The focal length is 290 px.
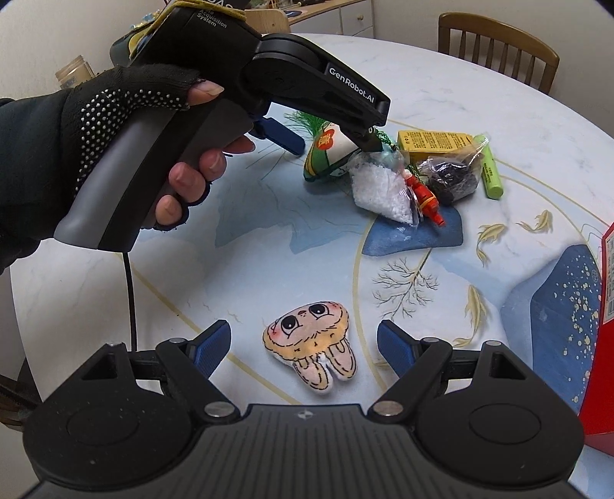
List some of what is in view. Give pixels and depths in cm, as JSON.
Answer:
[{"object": "salt bag", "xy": [379, 188], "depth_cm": 21.1}, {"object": "plush", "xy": [311, 345], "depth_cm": 15.2}]

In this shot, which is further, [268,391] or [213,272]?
[213,272]

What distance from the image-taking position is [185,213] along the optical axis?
16.0cm

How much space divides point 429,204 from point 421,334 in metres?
0.10

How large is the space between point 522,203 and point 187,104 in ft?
0.93

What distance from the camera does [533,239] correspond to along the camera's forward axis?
0.633 ft

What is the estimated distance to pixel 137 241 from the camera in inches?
10.10

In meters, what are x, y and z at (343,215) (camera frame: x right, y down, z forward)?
(0.032, -0.034, 0.233)

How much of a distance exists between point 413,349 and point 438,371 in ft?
0.08

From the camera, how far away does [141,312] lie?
0.699 feet

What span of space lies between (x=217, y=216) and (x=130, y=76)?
0.16 m

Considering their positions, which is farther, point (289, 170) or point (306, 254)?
point (289, 170)

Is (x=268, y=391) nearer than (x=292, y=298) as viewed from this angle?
Yes

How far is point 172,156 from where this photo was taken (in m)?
0.14

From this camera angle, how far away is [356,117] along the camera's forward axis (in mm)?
165

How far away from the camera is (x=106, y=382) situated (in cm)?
5.6

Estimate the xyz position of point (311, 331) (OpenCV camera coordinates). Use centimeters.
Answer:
(0.4, 4.2, 15.6)

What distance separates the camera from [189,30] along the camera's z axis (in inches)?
3.89
